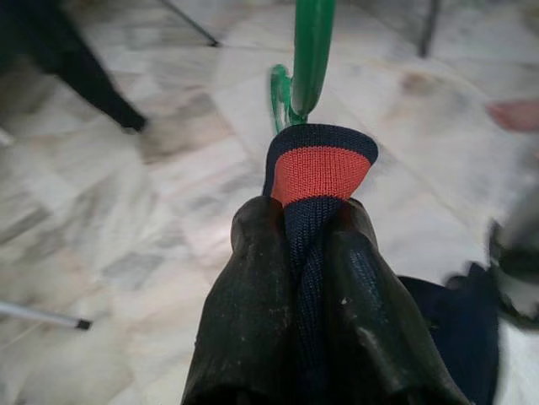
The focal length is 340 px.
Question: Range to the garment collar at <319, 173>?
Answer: 74 mm

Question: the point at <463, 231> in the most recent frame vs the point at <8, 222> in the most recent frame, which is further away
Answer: the point at <8, 222> in the most recent frame

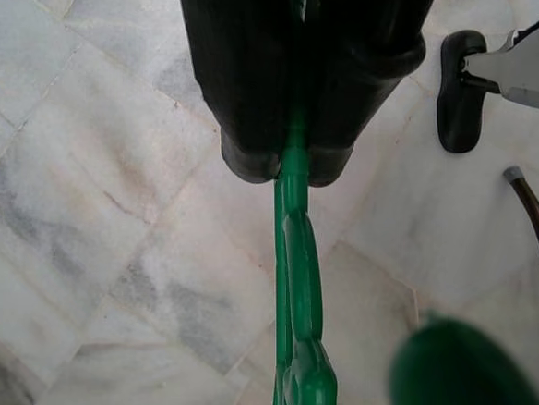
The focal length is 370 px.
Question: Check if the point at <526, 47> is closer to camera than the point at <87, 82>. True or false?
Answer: true

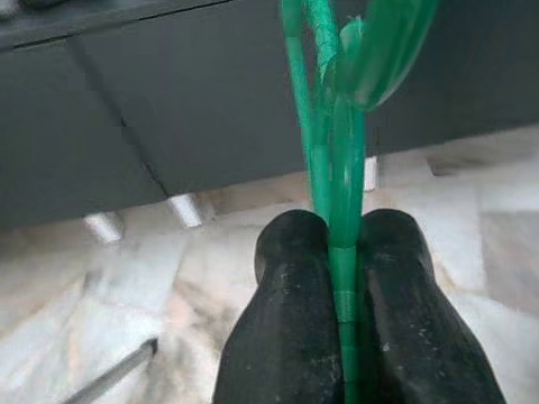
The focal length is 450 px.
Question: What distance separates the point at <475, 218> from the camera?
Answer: 880 mm

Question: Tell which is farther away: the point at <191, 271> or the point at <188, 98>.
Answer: the point at <191, 271>

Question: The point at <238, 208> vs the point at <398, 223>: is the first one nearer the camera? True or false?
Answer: false

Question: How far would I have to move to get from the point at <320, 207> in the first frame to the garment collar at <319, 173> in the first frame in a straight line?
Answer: 8 mm

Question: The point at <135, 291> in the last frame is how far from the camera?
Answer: 947 mm

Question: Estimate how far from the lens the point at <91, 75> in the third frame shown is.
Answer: 574 mm

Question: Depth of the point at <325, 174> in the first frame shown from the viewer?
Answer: 74 mm

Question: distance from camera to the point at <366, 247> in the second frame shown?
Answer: 638 mm

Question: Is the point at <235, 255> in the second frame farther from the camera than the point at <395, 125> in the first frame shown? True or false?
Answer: false

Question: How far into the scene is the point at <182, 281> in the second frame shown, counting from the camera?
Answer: 648 mm

